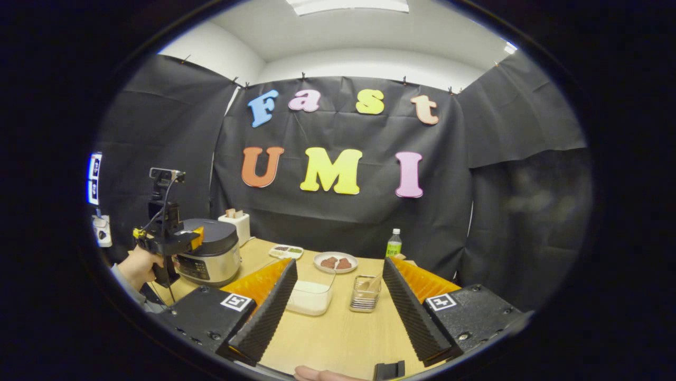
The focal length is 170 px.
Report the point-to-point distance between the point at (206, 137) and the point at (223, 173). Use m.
0.396 meters.
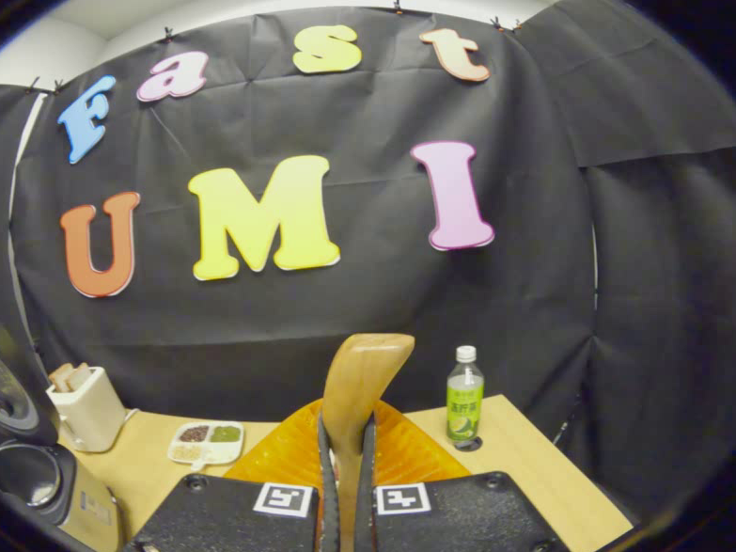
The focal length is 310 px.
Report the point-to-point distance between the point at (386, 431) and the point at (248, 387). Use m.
0.690 meters.
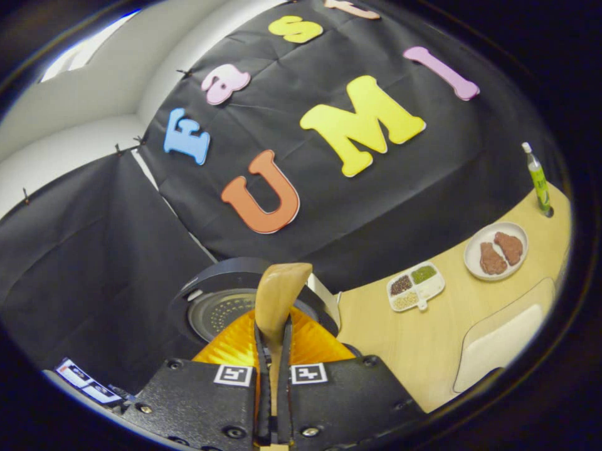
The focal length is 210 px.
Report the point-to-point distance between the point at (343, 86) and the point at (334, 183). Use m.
0.423 meters.
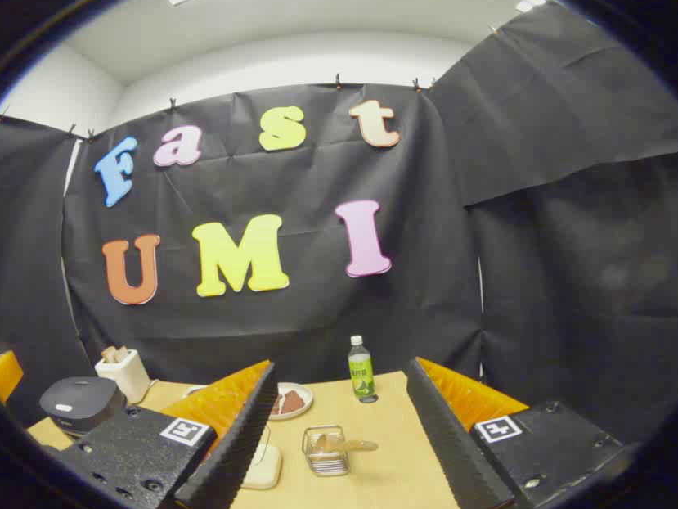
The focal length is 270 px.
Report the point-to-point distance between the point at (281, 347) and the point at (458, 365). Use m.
0.742 meters.
